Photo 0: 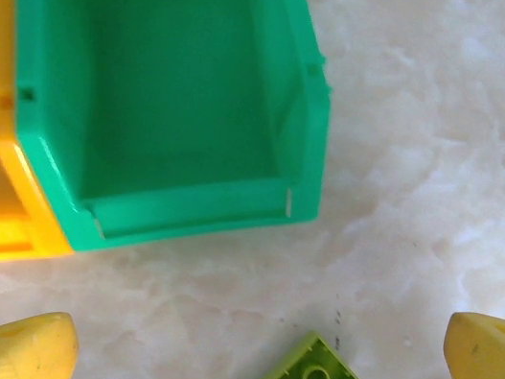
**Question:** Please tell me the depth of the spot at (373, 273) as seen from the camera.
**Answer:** Roughly 216 mm from the viewpoint.

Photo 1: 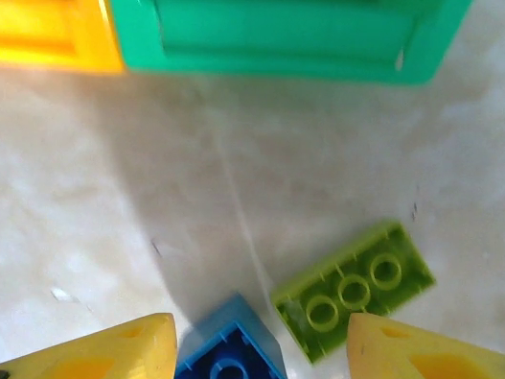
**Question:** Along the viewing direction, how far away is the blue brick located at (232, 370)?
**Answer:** Maybe 142 mm.

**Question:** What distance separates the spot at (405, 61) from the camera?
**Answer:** Its depth is about 142 mm.

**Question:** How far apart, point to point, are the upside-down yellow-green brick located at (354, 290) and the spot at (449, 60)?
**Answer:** About 119 mm, straight-line.

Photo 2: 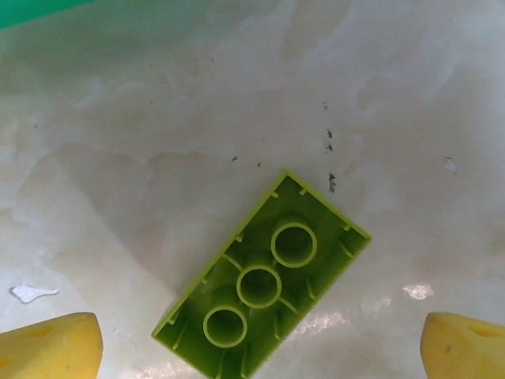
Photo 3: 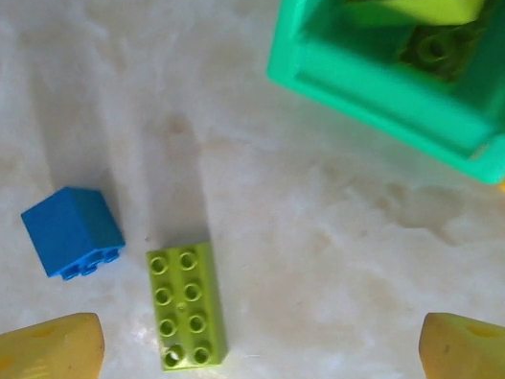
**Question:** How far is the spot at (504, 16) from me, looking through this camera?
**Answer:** About 195 mm.

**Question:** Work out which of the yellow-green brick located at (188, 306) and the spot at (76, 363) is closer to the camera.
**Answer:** The spot at (76, 363) sits closer.

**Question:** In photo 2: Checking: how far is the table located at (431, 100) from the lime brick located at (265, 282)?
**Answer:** Approximately 80 mm.

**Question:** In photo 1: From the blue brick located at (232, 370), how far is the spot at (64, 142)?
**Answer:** I get 124 mm.

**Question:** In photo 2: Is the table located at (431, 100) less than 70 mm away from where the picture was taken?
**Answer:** No

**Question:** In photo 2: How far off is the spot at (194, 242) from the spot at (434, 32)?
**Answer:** roughly 105 mm

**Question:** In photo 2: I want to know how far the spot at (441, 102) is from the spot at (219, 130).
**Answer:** Straight line: 73 mm.

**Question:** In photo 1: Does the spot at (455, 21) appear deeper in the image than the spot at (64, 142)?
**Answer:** No

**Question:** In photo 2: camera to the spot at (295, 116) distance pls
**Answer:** I'd estimate 124 mm.

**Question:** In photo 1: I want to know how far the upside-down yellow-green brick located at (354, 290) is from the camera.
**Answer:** It's about 161 mm away.

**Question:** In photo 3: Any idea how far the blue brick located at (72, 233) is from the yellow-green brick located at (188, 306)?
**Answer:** I get 72 mm.

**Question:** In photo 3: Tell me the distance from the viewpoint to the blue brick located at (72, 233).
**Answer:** The camera is 198 mm from the blue brick located at (72, 233).

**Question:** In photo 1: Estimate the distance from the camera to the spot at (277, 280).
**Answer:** Close to 177 mm.

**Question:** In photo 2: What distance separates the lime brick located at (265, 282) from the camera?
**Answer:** Roughly 113 mm.

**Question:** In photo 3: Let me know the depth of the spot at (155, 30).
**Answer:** 233 mm, roughly.

